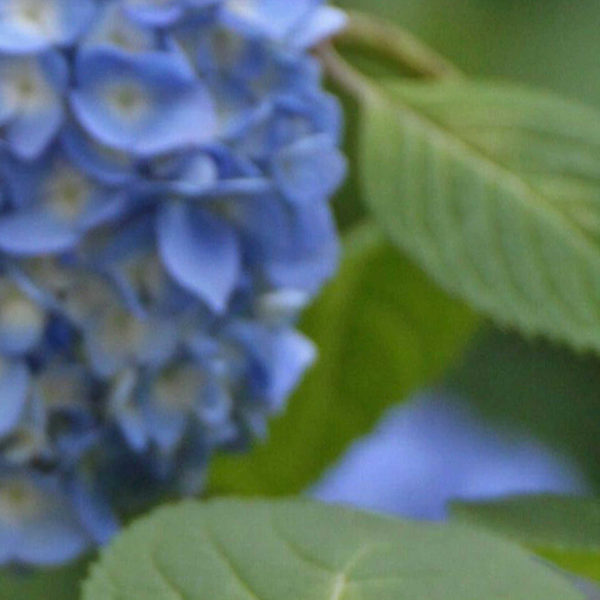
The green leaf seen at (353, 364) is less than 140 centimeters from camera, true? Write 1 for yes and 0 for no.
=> 1
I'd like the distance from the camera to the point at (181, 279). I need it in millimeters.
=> 547 millimeters
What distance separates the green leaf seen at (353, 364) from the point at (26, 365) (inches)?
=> 3.1 inches
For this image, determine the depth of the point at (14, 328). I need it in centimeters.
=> 55.6 centimeters
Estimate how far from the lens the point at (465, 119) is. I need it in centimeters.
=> 58.0 centimeters
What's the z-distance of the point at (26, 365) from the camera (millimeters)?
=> 562 millimeters
